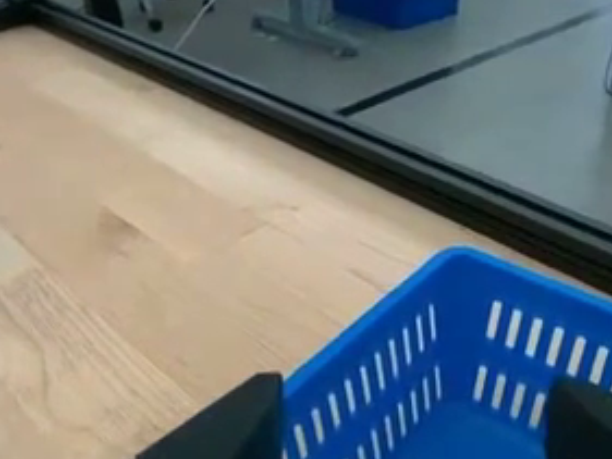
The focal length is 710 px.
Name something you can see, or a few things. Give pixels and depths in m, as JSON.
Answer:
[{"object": "blue basket", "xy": [517, 397], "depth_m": 0.226}]

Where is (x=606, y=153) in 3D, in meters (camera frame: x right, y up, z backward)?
(0.948, 0.238, -2.192)

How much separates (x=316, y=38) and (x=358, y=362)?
3059 millimetres

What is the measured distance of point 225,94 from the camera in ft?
1.554

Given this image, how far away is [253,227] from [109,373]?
0.365 feet

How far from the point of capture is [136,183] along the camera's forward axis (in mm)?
398

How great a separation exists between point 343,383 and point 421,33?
3212 mm

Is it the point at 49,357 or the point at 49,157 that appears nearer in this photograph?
the point at 49,357

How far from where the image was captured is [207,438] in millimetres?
81

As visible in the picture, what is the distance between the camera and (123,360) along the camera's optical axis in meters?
0.277

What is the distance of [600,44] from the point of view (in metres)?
3.018

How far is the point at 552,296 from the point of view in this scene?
0.207 meters

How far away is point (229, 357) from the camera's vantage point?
27.4 centimetres

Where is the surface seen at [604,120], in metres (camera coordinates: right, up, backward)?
(1.022, 0.369, -2.388)

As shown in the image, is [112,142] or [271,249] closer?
[271,249]

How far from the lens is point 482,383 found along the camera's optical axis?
9.20 inches

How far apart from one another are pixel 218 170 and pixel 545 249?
0.187m

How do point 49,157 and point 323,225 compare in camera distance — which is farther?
point 49,157
